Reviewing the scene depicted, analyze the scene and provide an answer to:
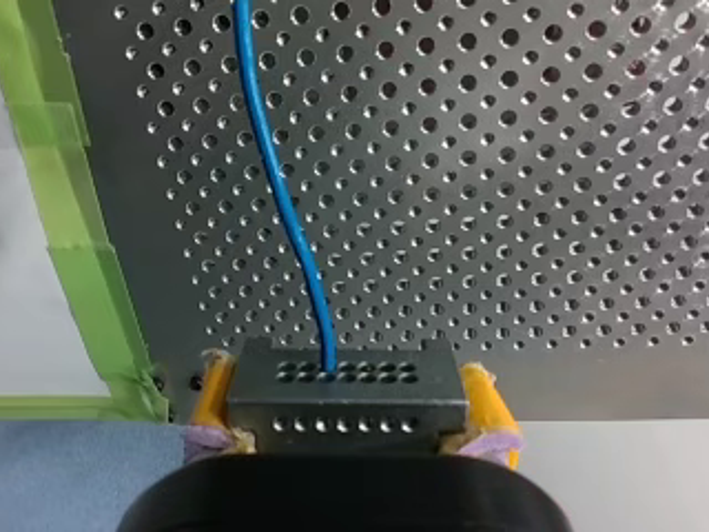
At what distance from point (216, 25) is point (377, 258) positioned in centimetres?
15.6

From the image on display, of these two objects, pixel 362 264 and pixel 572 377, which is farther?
pixel 572 377

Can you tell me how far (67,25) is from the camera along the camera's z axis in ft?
1.121

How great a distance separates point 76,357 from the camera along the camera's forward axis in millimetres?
470

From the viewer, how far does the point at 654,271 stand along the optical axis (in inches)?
15.46

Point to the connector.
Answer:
[344,389]

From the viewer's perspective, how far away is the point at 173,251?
1.345 feet

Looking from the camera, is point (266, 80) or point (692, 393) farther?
point (692, 393)

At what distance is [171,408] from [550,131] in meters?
0.320

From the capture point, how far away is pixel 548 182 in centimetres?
36.8

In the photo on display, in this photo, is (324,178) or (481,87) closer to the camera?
(481,87)

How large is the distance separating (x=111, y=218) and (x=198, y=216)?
5.4 centimetres

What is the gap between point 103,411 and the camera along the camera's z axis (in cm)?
50.0

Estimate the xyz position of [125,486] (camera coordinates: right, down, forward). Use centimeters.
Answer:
(-21.4, 20.6, 61.4)

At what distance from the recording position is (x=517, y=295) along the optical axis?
16.09 inches

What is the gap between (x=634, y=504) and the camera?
1.919 feet

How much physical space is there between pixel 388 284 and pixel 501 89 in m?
0.132

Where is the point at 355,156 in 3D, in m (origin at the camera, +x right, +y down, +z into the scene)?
(0.001, -0.060, 0.366)
